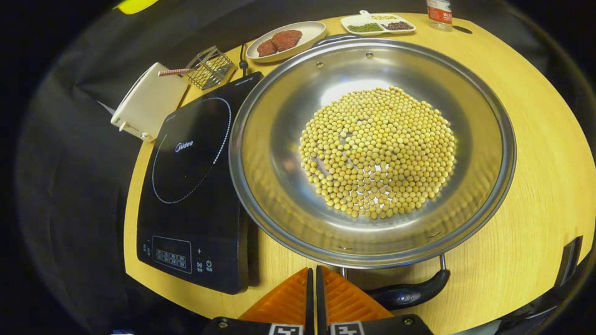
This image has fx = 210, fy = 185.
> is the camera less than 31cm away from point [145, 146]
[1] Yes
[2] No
2
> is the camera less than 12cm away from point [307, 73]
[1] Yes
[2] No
2
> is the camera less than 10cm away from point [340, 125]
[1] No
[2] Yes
1
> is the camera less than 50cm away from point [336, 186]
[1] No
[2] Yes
2
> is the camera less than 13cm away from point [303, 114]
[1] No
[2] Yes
1
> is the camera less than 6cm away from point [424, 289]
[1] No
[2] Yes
1
